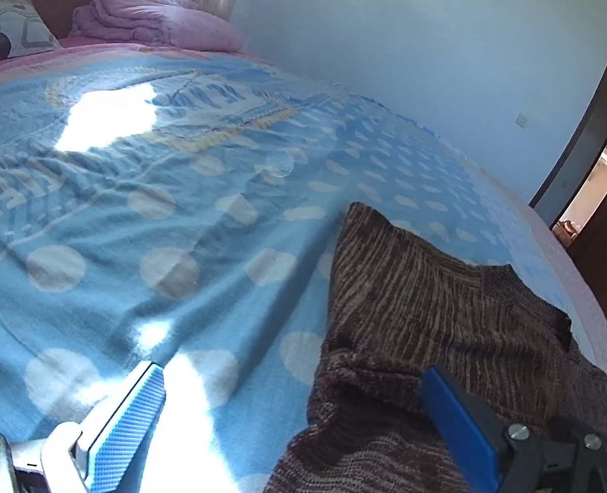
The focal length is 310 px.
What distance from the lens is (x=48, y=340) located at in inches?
3.16

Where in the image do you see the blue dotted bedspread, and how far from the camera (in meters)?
[123, 247], 0.129 meters

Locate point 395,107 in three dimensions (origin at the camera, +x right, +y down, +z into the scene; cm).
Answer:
(63.0, -96.0, 190.6)

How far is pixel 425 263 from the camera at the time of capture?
0.215 m

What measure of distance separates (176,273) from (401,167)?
15.72 inches

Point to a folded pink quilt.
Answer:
[149, 22]

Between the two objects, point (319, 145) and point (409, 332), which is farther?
point (319, 145)

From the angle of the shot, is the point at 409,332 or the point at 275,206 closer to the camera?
the point at 409,332

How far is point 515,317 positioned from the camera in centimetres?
21.2

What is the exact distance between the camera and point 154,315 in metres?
0.111

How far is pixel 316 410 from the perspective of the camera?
0.346 ft

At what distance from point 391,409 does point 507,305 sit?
176 mm

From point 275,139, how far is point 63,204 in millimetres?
228

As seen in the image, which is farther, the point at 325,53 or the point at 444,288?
the point at 325,53

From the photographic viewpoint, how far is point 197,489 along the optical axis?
0.227ft

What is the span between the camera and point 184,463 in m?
0.074

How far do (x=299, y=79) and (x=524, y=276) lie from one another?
0.775 m

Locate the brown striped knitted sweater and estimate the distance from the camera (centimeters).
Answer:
[427, 318], 16.7 centimeters

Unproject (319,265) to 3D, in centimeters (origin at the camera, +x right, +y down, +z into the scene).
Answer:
(0.9, 1.1, 18.0)

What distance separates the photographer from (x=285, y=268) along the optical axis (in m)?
0.166
